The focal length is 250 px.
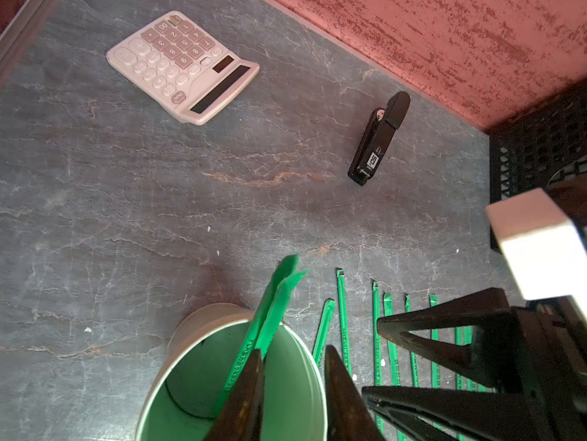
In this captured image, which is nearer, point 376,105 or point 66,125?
point 66,125

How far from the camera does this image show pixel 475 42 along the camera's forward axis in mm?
427

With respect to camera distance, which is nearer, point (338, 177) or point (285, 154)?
point (285, 154)

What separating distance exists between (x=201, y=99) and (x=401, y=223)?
0.34 meters

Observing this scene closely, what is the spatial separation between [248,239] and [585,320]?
0.28 m

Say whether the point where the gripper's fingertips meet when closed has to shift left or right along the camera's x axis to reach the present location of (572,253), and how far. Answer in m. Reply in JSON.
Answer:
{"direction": "right", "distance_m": 0.092}

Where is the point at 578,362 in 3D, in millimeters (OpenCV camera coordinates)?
(132, 61, 115)

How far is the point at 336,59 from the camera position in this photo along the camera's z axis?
0.44 metres

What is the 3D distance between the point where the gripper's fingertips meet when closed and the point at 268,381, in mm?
169

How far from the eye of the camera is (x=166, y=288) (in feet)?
0.88

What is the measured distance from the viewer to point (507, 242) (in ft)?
0.30

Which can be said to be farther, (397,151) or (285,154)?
(397,151)

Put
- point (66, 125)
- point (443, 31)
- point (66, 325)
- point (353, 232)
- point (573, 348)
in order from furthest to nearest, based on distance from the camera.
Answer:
point (443, 31) → point (353, 232) → point (66, 125) → point (66, 325) → point (573, 348)

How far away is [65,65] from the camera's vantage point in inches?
10.92

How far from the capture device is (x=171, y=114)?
0.981ft

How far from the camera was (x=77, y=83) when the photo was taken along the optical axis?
0.913 ft

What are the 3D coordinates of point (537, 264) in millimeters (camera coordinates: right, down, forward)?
(87, 15, 88)

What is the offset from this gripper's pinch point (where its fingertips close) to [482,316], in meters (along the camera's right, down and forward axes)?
(0.113, 0.004, 0.053)

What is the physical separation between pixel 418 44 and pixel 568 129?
0.975 ft

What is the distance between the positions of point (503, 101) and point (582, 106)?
0.12 meters

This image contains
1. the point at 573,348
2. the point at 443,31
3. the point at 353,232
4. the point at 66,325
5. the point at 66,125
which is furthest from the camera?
the point at 443,31

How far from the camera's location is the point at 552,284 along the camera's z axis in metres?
0.09

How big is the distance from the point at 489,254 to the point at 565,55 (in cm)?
33.5

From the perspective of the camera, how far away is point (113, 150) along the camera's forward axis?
0.910 ft

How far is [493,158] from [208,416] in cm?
67.2

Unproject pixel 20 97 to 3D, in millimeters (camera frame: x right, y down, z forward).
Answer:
(-284, -120, 256)

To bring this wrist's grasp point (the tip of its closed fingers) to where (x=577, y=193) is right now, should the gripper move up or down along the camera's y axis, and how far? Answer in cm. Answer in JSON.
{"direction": "up", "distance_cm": 5.9}
